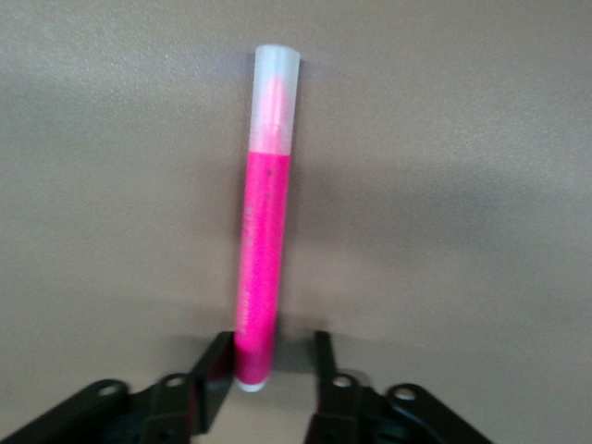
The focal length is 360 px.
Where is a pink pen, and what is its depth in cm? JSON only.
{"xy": [276, 62], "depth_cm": 11.3}
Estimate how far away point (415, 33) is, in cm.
12.4
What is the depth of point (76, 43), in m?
0.122
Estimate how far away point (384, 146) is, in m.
0.132
